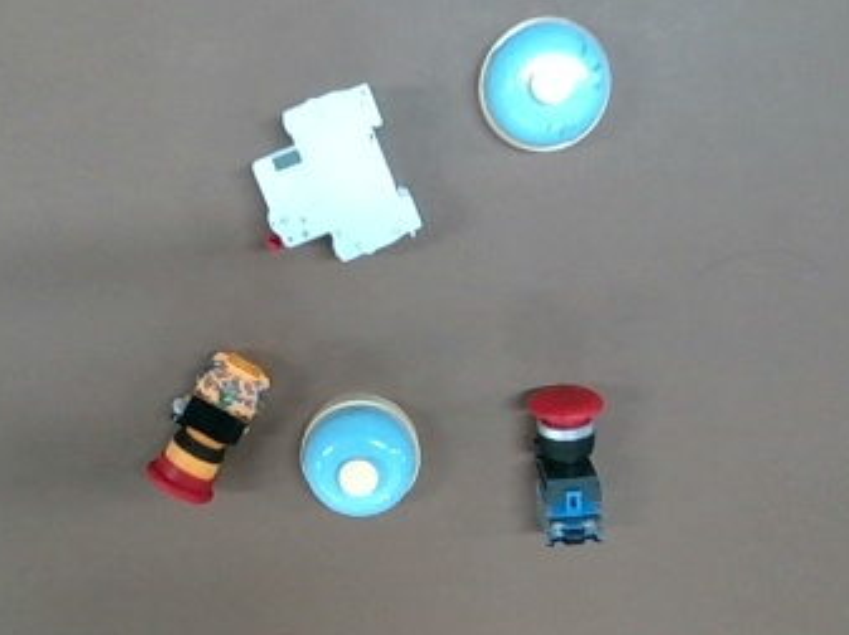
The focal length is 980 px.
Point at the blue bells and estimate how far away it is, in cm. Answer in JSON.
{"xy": [364, 457], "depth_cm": 49.5}
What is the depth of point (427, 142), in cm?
49.7
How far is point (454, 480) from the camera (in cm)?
53.7
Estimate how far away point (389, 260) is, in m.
0.51
